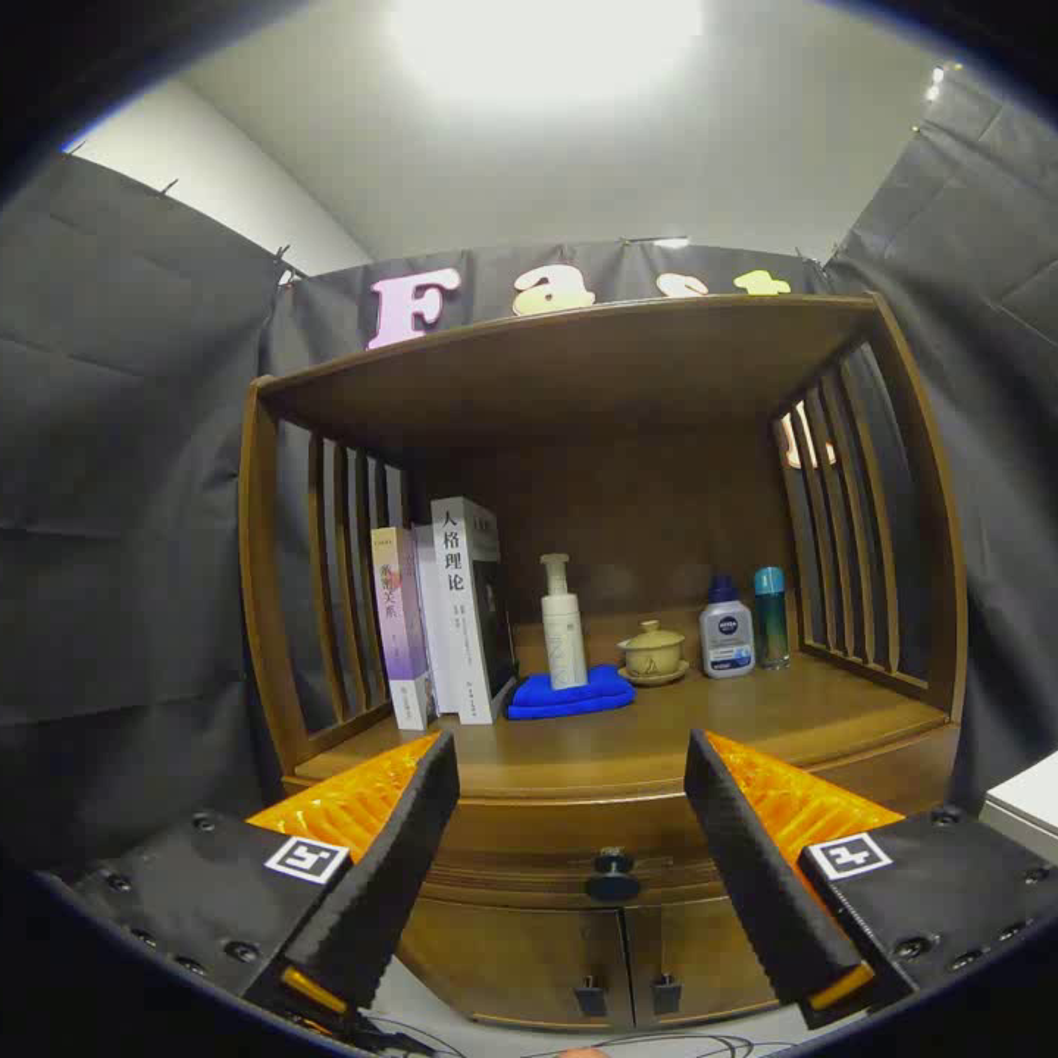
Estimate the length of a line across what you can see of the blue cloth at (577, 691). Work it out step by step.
True size ≈ 12.3 cm
Opposite edges: (512, 700), (630, 684)
Size in pixels = √((630 − 512)² + (700 − 684)²) = 119 px
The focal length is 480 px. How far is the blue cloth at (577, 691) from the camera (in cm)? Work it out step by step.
Depth = focal length × true size ÷ size in pixels = 480 × 12.3 ÷ 119 = 49.6 cm
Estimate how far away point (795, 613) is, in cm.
60.6
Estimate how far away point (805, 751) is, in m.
0.29
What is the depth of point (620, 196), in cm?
195.2
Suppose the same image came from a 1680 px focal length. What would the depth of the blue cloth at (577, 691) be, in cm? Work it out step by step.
Depth = focal length × true size ÷ size in pixels = 1680 × 12.3 ÷ 119 = 173.6 cm
